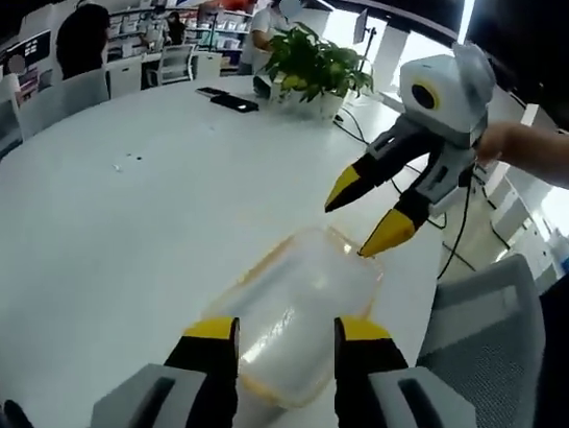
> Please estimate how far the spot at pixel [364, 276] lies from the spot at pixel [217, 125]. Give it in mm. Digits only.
490
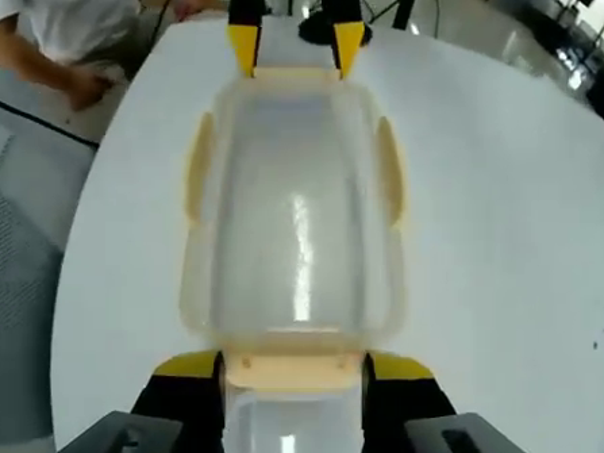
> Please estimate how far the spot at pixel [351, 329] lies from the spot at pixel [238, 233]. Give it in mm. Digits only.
100
